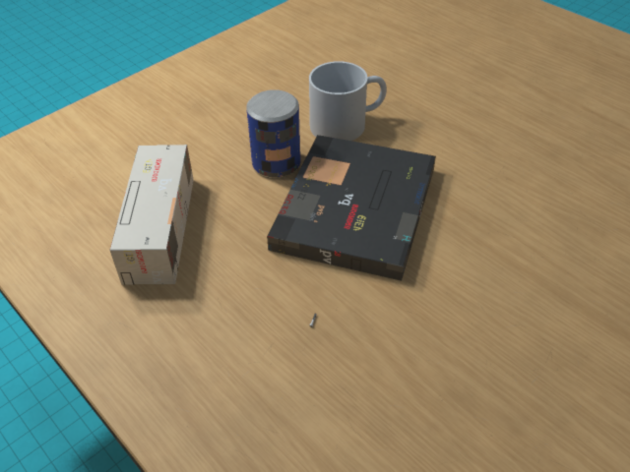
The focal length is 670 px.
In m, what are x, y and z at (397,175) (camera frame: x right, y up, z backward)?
(0.116, 0.085, -0.955)

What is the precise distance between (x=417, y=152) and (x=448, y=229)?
0.442 feet

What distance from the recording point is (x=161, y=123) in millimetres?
1093

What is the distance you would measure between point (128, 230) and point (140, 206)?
0.04 metres

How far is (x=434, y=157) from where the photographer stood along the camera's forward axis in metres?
0.98

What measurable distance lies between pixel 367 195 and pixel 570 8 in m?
2.01

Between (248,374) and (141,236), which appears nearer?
(248,374)

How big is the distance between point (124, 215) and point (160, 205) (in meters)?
0.05

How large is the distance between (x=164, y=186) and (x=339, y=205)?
23.5 centimetres

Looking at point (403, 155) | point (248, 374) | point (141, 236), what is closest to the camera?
point (248, 374)

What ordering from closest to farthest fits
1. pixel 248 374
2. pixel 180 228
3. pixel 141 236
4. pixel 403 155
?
pixel 248 374, pixel 141 236, pixel 180 228, pixel 403 155

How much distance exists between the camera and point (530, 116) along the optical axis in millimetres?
1092

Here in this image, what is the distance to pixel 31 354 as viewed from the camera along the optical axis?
4.958ft

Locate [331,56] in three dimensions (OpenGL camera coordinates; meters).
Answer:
(0.029, 0.326, -1.224)

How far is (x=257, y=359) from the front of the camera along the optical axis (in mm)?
780

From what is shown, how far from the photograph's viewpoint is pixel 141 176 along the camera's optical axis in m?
0.90

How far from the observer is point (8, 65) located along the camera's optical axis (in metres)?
2.35

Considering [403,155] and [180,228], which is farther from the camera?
[403,155]

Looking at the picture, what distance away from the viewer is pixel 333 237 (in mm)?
873

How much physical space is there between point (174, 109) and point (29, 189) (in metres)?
0.27

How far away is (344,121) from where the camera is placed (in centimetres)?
102.3

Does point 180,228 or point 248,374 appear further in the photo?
point 180,228

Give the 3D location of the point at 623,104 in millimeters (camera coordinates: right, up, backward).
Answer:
(496, 212, -1111)
